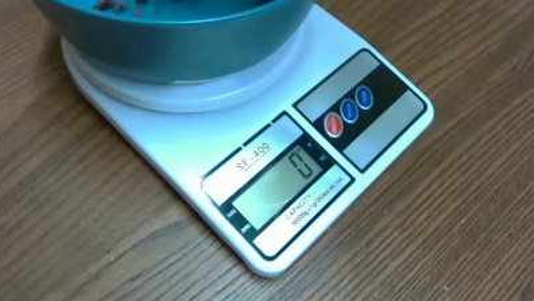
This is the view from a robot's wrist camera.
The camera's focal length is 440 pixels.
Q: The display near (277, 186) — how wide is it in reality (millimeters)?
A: 21 mm.
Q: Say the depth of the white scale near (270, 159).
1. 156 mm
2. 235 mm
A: 2
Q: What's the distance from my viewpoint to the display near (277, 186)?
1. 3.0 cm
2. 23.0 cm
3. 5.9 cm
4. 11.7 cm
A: 2
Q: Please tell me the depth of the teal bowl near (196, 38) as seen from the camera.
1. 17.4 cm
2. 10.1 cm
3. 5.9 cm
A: 1
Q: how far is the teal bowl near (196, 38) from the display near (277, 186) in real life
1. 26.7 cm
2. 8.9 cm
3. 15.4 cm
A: 2
